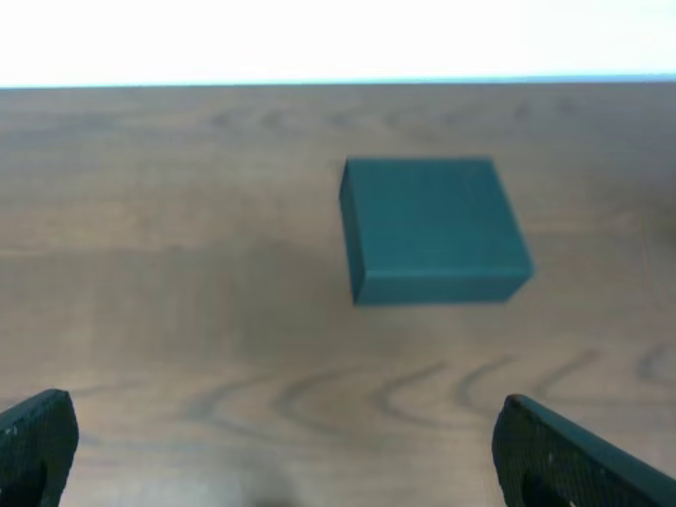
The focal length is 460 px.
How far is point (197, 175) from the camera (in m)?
0.699
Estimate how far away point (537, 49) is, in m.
0.821
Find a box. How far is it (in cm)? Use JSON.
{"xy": [434, 240], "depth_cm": 55.1}
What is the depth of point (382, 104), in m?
0.809
